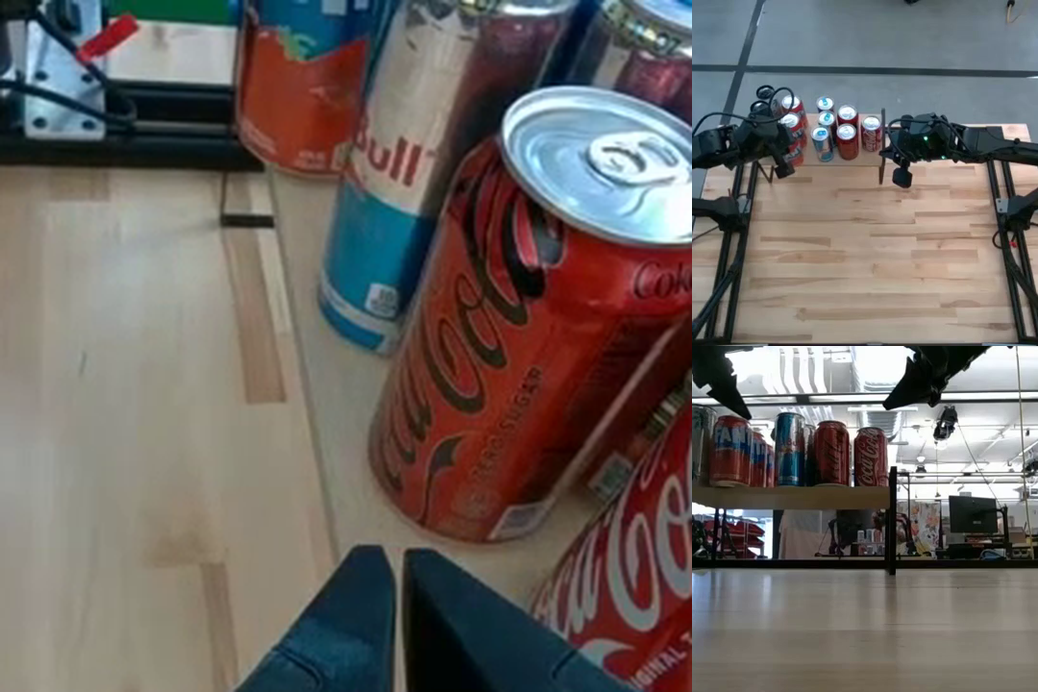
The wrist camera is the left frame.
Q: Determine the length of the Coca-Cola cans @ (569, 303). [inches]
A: 5.0 inches
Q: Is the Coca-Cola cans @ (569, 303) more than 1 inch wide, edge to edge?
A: yes
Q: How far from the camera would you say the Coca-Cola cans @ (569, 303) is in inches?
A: 6.8 inches
